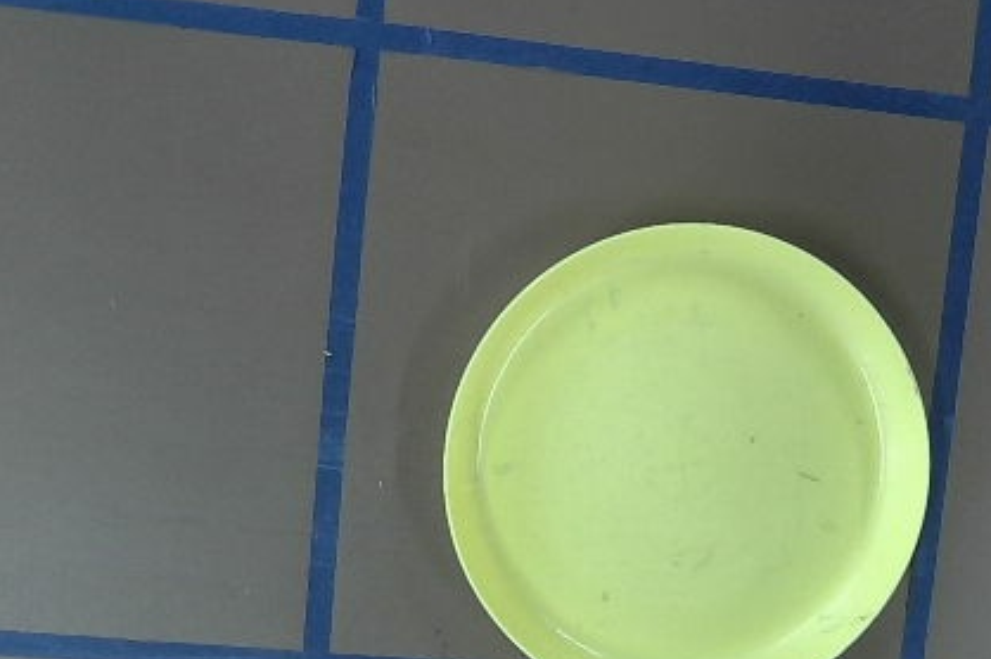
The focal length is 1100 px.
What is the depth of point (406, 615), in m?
0.425
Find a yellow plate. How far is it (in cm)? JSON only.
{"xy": [691, 458], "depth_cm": 42.7}
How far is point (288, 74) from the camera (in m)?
0.401
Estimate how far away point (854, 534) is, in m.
0.434
